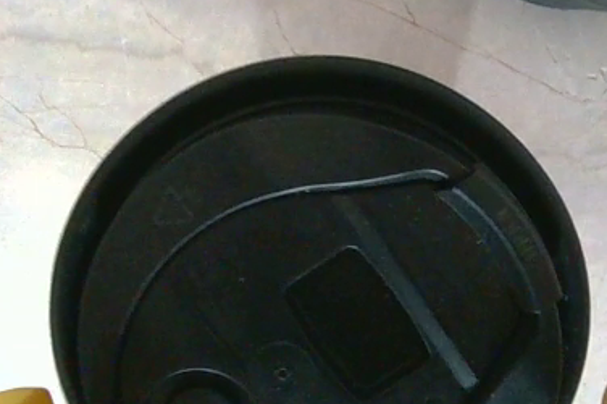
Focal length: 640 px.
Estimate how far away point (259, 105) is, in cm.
10.1
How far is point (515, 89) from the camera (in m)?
0.21
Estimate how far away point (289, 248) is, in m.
0.09
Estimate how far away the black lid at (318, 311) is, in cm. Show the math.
Real size ≈ 8.2 cm
Edges: (52, 311), (586, 311)
Size in pixels = 586 - 52 = 534 px
Depth = focal length × real size / size in pixels = 640 × 8.2 / 534 = 9.8 cm
